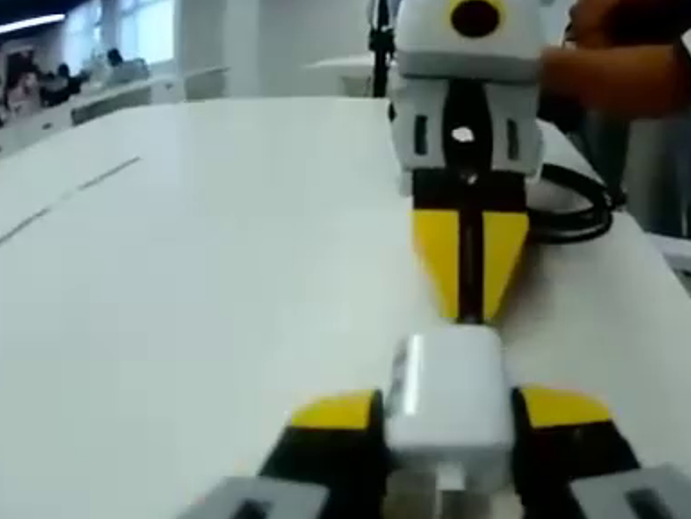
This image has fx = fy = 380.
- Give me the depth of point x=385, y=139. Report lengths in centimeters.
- 46 centimeters
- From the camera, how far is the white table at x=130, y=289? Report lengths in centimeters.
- 21 centimeters
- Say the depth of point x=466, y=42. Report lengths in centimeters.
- 15 centimeters
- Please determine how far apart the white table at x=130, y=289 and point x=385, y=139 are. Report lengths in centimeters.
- 35 centimeters
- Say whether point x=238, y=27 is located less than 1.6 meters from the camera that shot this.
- No
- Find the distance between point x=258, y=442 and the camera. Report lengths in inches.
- 5 inches
